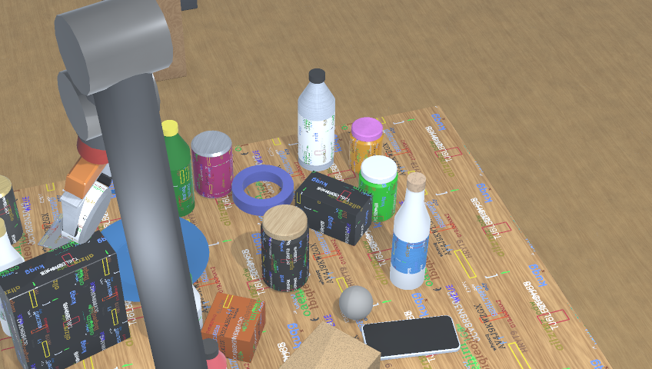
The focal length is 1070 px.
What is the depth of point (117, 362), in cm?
171.2
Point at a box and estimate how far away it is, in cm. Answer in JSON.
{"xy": [335, 207], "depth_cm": 187.3}
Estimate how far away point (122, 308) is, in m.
1.70
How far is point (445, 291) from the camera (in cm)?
183.5
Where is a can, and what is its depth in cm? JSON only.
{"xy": [212, 164], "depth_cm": 193.5}
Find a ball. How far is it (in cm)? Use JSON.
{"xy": [356, 302], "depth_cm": 174.8}
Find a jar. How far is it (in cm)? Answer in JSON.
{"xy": [284, 247], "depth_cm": 174.9}
